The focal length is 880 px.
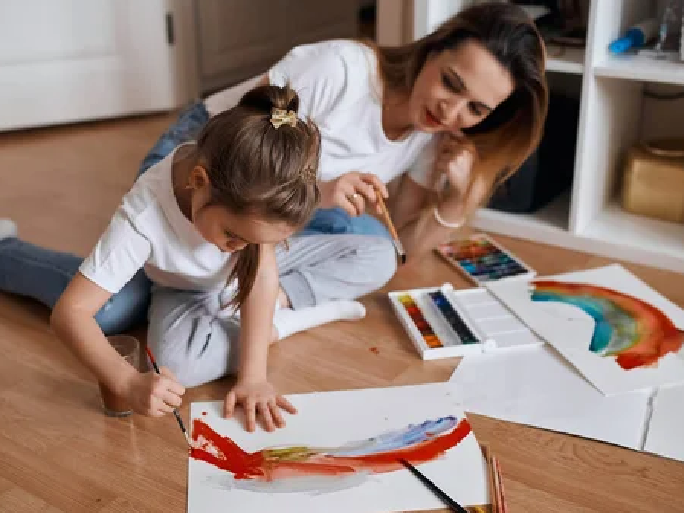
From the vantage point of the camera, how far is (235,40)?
2.77m

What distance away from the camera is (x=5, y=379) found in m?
1.34

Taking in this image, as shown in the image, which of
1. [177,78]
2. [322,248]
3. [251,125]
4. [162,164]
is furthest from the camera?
[177,78]

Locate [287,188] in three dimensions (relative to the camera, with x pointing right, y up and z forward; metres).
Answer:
(-0.06, 0.08, 1.04)

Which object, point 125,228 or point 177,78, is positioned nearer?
point 125,228

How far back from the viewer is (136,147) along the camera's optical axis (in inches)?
92.8

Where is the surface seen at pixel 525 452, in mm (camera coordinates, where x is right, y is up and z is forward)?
(243, -260, 1173)

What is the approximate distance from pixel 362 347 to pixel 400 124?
0.40 meters

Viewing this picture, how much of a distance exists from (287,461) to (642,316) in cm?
69

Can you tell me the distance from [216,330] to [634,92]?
1.08 m

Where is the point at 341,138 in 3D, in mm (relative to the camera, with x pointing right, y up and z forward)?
(-2, 201, 1496)

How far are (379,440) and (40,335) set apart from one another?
64 centimetres

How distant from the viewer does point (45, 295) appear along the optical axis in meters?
1.49

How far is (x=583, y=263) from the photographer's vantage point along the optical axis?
1.72 m

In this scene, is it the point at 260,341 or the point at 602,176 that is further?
the point at 602,176

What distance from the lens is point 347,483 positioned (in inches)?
43.1

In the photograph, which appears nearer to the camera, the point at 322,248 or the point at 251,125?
the point at 251,125

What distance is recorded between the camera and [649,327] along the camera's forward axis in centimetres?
145

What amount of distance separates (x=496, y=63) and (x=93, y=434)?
32.1 inches

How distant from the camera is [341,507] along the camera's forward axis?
3.48 feet

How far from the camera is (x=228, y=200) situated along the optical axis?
105cm

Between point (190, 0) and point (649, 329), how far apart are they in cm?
173

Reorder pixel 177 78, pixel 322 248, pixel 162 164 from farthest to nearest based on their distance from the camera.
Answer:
1. pixel 177 78
2. pixel 322 248
3. pixel 162 164
